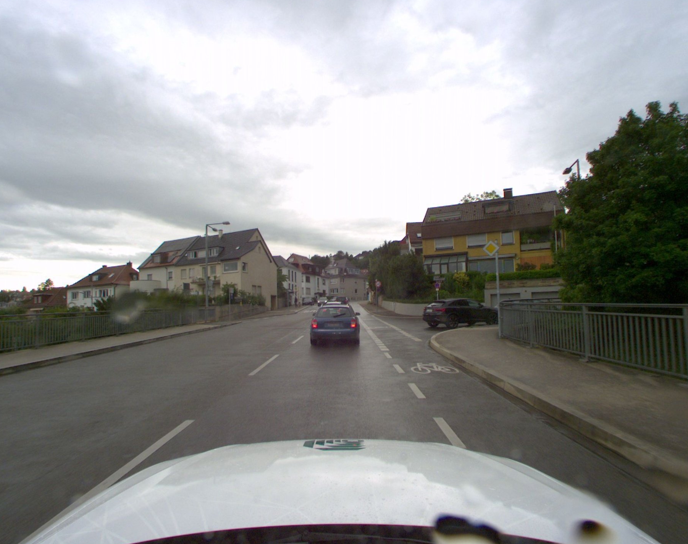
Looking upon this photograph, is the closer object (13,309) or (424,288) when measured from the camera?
(424,288)

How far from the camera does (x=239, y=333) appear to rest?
767 inches

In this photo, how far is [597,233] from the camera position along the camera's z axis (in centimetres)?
1459

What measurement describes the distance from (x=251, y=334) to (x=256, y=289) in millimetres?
32489

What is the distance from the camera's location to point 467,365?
8182mm

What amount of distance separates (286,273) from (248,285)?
28.5 metres

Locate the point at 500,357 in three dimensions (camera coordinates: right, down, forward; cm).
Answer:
(360, 198, 864)

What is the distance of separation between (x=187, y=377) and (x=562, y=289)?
18.2m

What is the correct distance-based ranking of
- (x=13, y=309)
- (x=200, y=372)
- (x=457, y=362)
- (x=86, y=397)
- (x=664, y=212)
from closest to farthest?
(x=86, y=397) → (x=200, y=372) → (x=457, y=362) → (x=664, y=212) → (x=13, y=309)

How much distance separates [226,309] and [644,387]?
138ft

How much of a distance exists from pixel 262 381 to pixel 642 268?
534 inches

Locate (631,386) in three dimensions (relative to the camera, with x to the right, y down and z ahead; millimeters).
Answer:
(4279, 1703, 5626)

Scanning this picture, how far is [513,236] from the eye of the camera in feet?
126

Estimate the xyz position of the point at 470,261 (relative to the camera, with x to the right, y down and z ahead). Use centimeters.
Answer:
(1289, -94, 3894)

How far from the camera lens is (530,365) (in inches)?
296

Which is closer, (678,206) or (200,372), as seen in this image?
(200,372)

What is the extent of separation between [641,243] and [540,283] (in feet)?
61.9

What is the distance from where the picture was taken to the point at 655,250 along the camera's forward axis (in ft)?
41.9

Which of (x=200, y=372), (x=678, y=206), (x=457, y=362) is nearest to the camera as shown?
(x=200, y=372)

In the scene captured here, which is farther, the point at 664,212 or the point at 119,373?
the point at 664,212

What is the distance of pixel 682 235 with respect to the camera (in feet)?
44.2

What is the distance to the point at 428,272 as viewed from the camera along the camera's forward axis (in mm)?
41538

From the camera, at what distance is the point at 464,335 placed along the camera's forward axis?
1390cm
